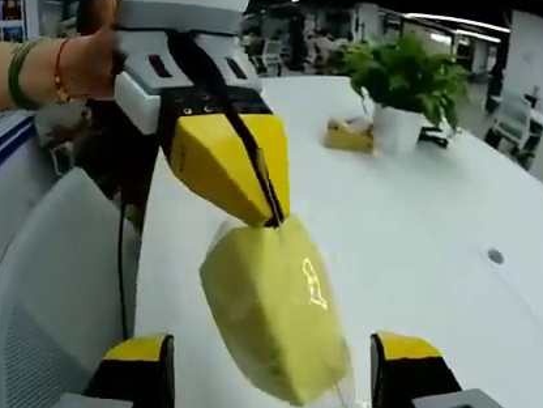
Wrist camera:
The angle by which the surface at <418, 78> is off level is 77 deg.
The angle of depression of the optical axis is 35 deg.
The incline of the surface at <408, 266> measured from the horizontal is 0 deg.
